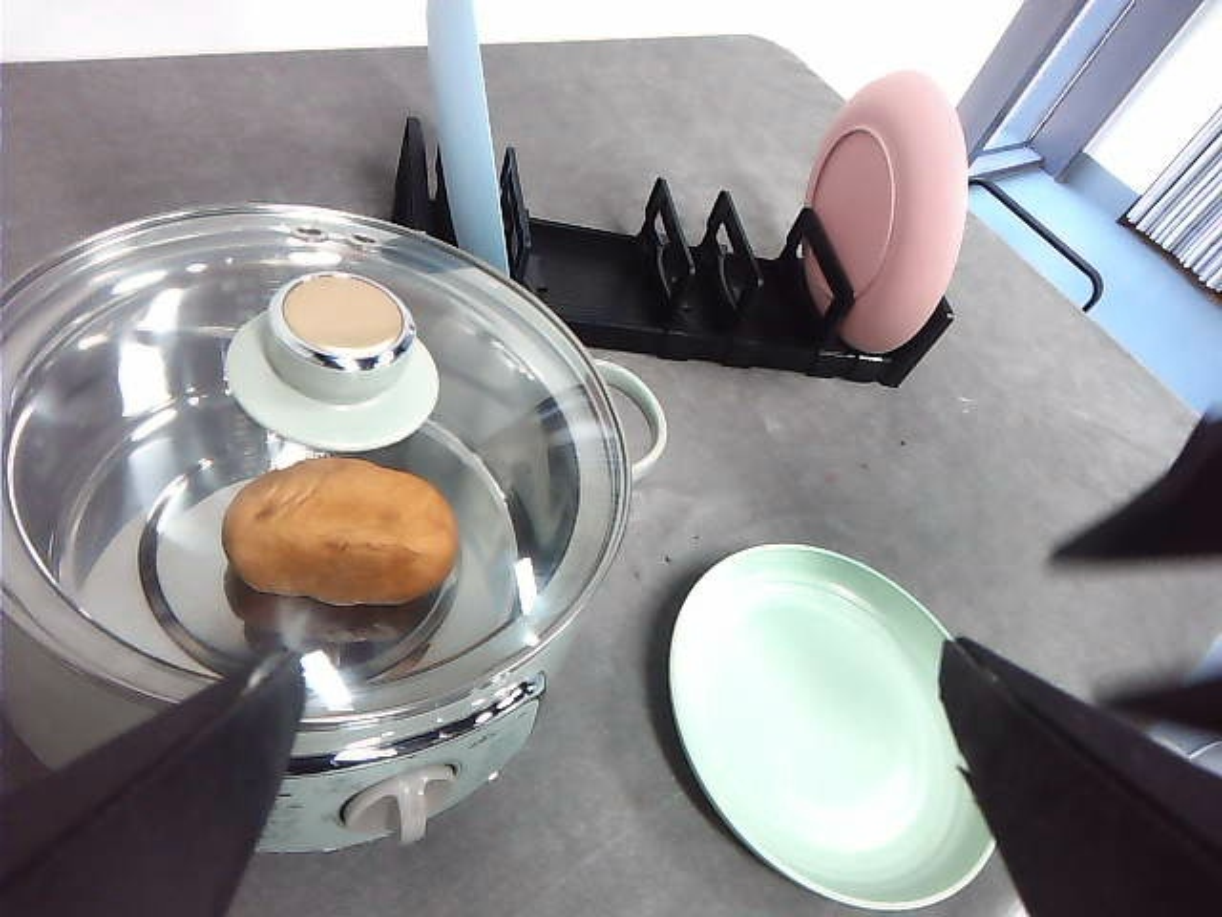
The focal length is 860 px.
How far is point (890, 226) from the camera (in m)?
0.587
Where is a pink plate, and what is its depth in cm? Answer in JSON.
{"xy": [888, 211], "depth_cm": 58.9}
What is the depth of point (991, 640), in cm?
57.6
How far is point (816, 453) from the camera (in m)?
0.634
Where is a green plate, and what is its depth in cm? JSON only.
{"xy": [821, 717], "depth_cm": 48.9}
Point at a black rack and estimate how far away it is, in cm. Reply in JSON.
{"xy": [669, 287], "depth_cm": 64.6}
